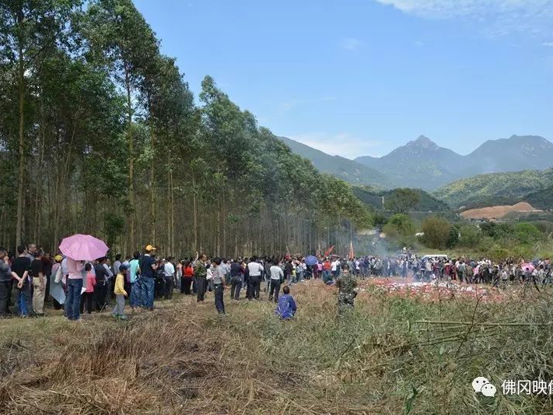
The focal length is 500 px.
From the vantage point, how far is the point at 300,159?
168 feet

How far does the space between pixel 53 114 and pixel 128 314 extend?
500 inches

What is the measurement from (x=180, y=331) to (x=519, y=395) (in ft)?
16.1

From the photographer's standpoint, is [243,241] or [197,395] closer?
[197,395]

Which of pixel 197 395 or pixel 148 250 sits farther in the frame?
pixel 148 250

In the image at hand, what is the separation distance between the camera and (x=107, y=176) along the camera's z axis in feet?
63.4

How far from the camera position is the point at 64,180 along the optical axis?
935 inches

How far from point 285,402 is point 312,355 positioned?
265cm

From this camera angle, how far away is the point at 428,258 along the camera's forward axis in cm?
3431

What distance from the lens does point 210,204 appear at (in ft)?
122

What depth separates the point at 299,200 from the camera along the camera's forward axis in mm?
52711

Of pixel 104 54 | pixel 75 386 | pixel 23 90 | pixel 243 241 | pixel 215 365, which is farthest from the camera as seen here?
pixel 243 241

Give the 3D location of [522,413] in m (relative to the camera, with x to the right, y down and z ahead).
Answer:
(2.35, 1.96, 4.81)

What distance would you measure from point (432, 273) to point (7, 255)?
2320cm

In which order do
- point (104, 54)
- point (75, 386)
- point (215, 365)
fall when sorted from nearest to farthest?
point (75, 386)
point (215, 365)
point (104, 54)

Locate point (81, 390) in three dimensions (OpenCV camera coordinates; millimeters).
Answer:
(-2017, 1889, 5151)

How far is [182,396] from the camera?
550 cm

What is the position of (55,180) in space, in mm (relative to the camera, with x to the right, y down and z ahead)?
(-11248, -1385, 25373)

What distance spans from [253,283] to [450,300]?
8706mm

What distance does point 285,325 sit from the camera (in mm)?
9932

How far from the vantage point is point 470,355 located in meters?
5.79

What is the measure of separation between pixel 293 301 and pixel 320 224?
53.6 meters

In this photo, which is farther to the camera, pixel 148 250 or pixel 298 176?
pixel 298 176
